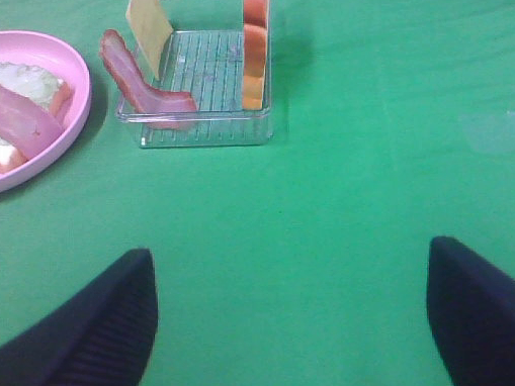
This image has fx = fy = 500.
* **fingertips to the tray @ (203, 129):** 13.7 inches.
